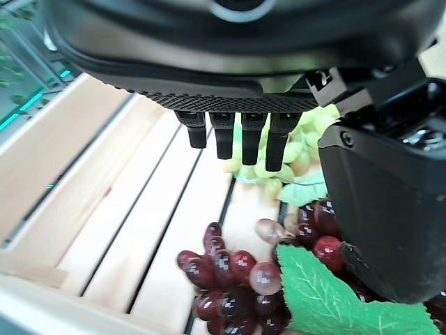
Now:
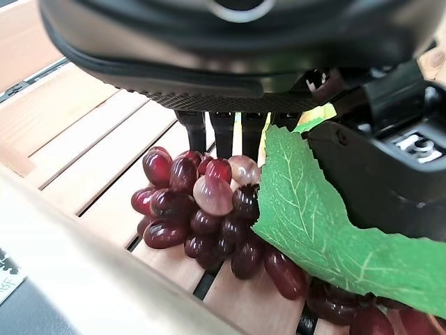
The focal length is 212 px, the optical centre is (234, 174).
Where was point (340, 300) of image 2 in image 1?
out of view
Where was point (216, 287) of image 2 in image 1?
out of view
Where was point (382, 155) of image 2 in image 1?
on the gripper
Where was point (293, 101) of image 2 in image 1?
on the gripper
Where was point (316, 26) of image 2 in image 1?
on the gripper
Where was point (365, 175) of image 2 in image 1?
on the gripper
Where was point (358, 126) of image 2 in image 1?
on the gripper
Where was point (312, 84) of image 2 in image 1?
on the gripper
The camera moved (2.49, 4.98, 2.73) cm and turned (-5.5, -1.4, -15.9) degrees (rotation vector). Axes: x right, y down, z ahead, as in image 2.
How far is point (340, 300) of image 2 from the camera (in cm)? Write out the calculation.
Match in image 1: out of view, so can't triangulate
Estimated depth ≈ 10.5 cm
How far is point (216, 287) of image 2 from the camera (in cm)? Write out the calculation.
Match in image 1: out of view, so can't triangulate
Estimated depth ≈ 13.1 cm
